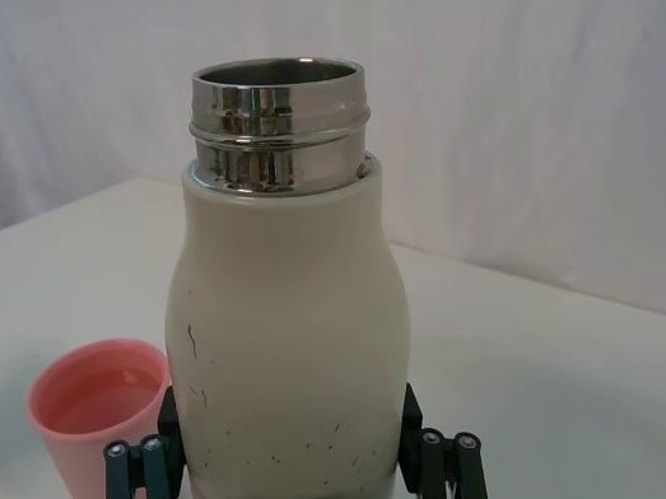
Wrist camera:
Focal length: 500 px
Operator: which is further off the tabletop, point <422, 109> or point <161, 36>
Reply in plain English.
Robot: The one that's higher is point <161, 36>.
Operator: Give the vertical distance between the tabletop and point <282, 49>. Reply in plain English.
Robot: Relative to the tabletop, the height of point <282, 49> is 0.195 m.
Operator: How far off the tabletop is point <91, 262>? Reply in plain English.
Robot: Measured up from the tabletop, point <91, 262> is at 0.000 m.
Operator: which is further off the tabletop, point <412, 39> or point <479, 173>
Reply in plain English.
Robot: The one that's higher is point <412, 39>.
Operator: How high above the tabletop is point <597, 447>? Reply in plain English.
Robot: Relative to the tabletop, the height of point <597, 447> is 0.000 m.
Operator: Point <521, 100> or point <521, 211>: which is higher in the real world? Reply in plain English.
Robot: The one that's higher is point <521, 100>.
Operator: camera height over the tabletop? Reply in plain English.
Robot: The camera is 0.249 m above the tabletop.
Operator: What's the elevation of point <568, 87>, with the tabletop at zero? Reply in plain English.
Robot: Measured up from the tabletop, point <568, 87> is at 0.172 m.
